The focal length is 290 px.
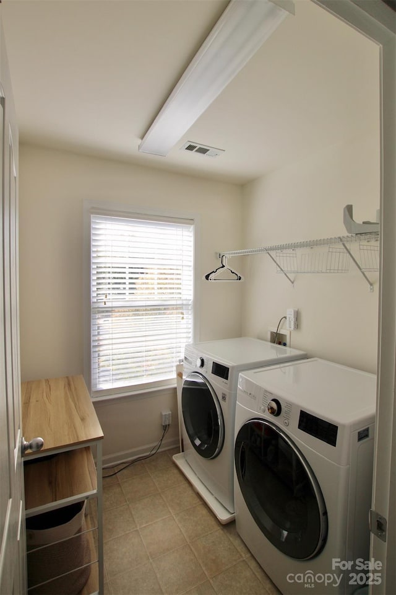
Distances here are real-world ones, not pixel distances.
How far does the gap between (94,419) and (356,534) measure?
4.04ft

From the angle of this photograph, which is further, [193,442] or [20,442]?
[193,442]

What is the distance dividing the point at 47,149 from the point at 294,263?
2.03 m

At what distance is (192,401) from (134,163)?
195 cm

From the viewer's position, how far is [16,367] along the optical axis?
0.97 m

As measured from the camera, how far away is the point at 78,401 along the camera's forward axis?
170 cm

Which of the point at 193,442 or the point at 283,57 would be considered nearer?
the point at 283,57

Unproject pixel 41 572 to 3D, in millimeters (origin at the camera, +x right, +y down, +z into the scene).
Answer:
(-727, 1279, 1356)

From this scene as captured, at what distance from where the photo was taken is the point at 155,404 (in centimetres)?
254

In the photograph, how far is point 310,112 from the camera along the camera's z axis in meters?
1.61

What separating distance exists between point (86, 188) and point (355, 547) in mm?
2580

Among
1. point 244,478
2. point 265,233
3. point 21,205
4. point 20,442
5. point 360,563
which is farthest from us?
point 265,233

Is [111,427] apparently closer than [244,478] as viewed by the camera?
No

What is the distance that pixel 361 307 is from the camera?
1.82 meters

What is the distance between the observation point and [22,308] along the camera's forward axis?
6.73 ft

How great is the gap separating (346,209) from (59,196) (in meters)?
1.94

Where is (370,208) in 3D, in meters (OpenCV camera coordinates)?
(1.03, -0.53, 1.75)

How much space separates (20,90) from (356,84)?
162cm

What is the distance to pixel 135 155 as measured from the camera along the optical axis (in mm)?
2230

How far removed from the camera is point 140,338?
2.48 meters

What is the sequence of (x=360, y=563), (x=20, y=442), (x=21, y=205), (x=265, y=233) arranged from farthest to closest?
(x=265, y=233) → (x=21, y=205) → (x=360, y=563) → (x=20, y=442)

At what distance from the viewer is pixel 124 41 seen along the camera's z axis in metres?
1.15

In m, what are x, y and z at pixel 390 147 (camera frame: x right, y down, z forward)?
(0.40, -0.31, 0.61)
